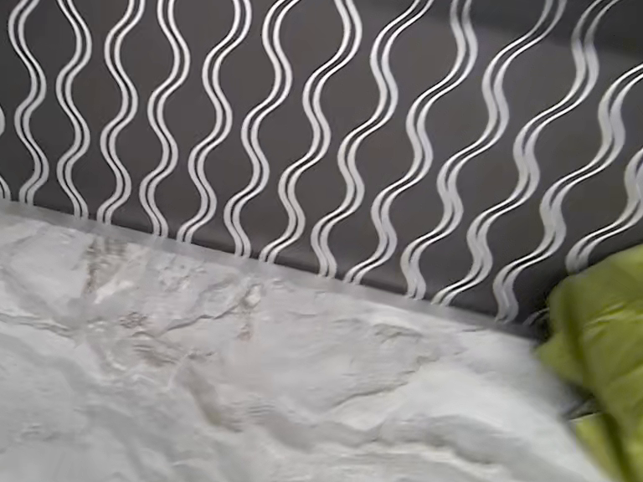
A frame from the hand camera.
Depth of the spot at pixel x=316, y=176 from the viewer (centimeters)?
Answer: 50.2
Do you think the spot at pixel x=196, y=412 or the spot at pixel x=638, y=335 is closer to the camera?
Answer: spot at pixel x=196, y=412
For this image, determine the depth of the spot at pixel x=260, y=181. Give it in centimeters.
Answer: 50.3
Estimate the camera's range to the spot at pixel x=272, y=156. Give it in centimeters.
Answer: 49.1
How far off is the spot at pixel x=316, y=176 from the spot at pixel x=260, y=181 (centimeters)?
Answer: 4.8
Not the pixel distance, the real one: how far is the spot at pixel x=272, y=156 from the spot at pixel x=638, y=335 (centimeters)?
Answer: 29.1
